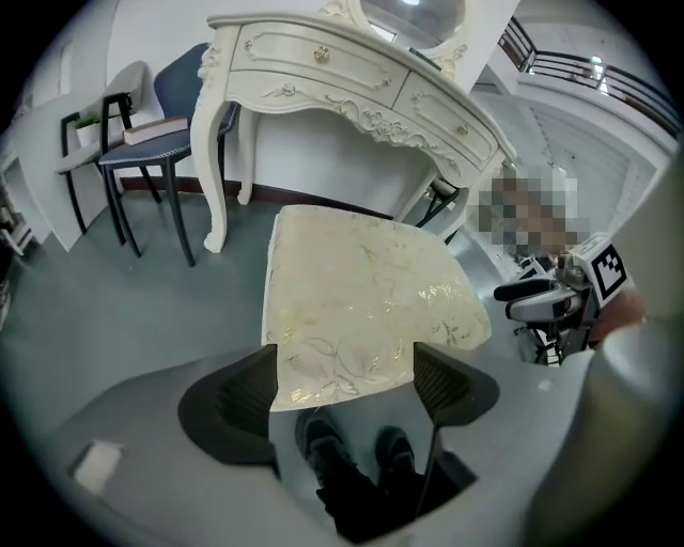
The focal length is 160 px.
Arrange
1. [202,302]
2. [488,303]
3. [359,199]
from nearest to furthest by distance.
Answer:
[202,302] < [359,199] < [488,303]

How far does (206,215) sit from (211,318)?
1.791ft

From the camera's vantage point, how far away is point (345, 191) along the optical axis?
2.882 ft

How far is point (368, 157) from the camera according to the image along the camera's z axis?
0.73 metres

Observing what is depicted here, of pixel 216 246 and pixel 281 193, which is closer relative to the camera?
pixel 216 246

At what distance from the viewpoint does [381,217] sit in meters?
1.05

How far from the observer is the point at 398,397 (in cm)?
46.7

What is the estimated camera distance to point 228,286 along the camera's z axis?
1.656 feet

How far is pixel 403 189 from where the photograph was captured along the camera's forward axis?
35.19 inches

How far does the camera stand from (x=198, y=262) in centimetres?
50.2

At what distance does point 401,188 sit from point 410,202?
110 mm

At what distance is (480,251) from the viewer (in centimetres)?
180.7

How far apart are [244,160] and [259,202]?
26.0 centimetres

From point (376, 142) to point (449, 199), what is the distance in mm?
546

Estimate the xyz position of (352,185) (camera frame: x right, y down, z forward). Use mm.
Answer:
(42, -502, 848)

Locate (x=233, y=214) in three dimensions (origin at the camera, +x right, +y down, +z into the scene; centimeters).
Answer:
(-56.6, -30.2, 69.8)

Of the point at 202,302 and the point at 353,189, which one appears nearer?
the point at 202,302
